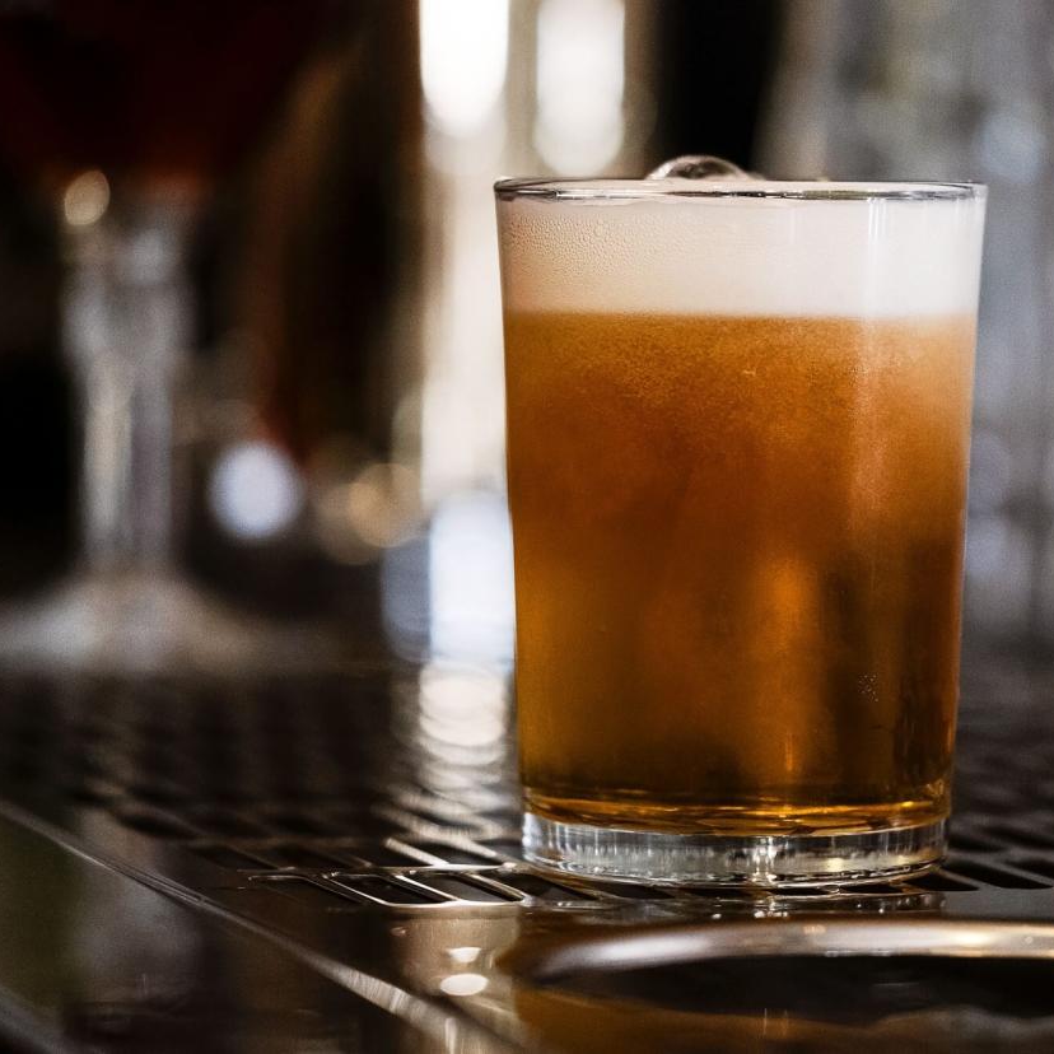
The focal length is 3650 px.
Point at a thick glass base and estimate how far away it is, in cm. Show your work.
Location: (731, 853)
Edge pixels: (526, 850), (940, 857)
Apparent size = sqrt((940 - 526)^2 + (857 - 850)^2) = 414 px
Physical size: about 5.7 cm
Distance = focal length * physical size / apparent size = 3650 * 5.7 / 414 = 50.3 cm
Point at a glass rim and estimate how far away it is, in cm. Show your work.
Location: (731, 187)
Edge pixels: (494, 187), (983, 191)
Apparent size = sqrt((983 - 494)^2 + (191 - 187)^2) = 489 px
Physical size: about 6.7 cm
Distance = focal length * physical size / apparent size = 3650 * 6.7 / 489 = 50.0 cm
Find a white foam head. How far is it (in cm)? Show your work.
Location: (741, 247)
Edge pixels: (503, 247), (978, 247)
Apparent size = 978 - 503 = 475 px
Physical size: about 6.6 cm
Distance = focal length * physical size / apparent size = 3650 * 6.6 / 475 = 50.7 cm
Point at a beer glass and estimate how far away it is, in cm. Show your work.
Location: (736, 522)
Edge pixels: (736, 175), (736, 882)
Apparent size = 882 - 175 = 707 px
Physical size: about 9.8 cm
Distance = focal length * physical size / apparent size = 3650 * 9.8 / 707 = 50.6 cm
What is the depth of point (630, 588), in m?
0.509
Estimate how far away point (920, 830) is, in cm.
51.4
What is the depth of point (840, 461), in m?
0.508
